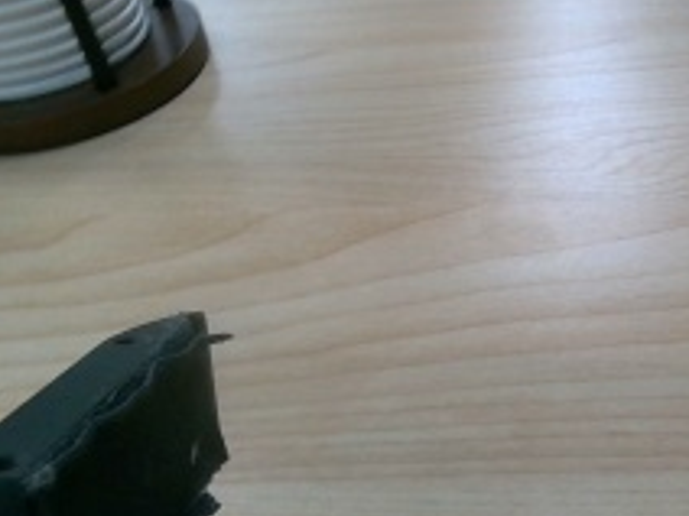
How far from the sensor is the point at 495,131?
8.59 inches

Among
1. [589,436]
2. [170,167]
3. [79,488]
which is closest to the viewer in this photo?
[79,488]

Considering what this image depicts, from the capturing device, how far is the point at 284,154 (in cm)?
22.8

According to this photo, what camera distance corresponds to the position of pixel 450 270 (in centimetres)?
17.6

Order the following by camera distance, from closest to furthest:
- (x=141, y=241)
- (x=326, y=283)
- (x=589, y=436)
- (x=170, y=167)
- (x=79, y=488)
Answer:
1. (x=79, y=488)
2. (x=589, y=436)
3. (x=326, y=283)
4. (x=141, y=241)
5. (x=170, y=167)

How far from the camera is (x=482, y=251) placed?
0.588ft

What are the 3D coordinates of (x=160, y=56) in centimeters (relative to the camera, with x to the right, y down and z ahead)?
(-6.2, -7.0, 26.9)

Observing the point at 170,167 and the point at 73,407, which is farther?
the point at 170,167

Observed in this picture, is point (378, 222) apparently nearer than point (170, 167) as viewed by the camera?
Yes

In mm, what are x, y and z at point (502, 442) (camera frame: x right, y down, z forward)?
(31, 37, 136)

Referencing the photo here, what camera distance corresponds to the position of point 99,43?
0.815ft

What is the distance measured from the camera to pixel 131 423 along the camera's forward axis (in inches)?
2.99

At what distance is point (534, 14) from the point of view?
0.903 ft

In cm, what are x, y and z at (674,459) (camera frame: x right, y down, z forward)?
(6.3, 3.9, 12.5)

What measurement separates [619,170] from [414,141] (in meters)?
0.064

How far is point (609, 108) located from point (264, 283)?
0.122m

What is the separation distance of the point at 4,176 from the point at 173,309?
9.6 cm

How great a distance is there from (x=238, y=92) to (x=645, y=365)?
177 millimetres

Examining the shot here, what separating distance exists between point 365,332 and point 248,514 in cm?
4.9

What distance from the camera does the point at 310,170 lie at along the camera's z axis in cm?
22.0

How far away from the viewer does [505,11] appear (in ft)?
0.920

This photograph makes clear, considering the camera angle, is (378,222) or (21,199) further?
(21,199)

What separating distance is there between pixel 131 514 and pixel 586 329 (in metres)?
0.110
